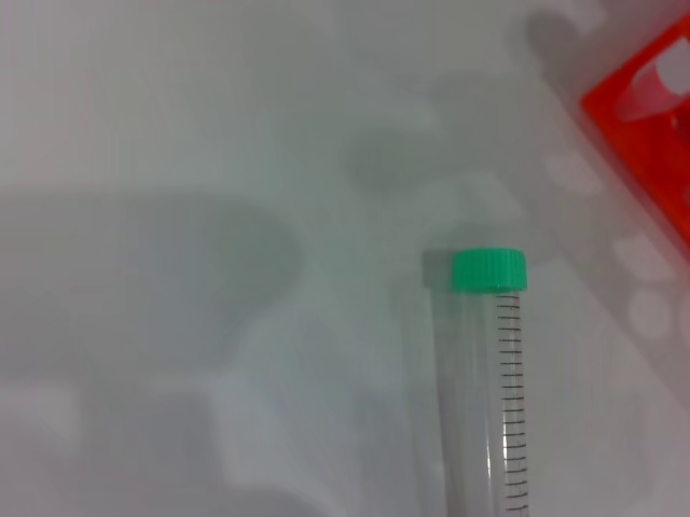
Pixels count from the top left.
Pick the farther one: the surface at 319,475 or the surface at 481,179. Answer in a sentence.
The surface at 481,179 is the more distant one.
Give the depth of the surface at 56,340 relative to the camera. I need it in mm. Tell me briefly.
About 170 mm.
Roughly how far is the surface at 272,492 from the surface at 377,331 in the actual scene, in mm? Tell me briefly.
Estimated: 53 mm.
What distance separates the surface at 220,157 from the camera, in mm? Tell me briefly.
Depth: 192 mm.
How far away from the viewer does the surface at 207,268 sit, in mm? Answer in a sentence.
The camera is 184 mm from the surface at 207,268.
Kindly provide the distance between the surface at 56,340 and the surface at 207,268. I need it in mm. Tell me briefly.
Close to 42 mm.
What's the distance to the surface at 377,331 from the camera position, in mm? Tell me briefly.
Approximately 192 mm.
